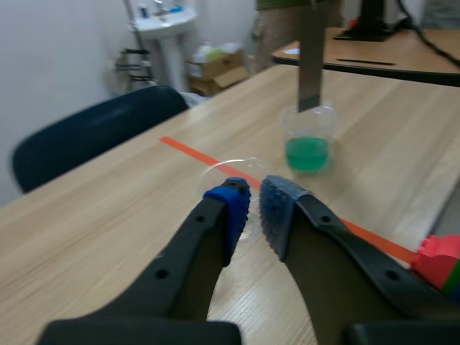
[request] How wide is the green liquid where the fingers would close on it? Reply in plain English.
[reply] Around 70 mm across.
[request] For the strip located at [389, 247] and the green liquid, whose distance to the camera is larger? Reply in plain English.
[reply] My answer is the green liquid.
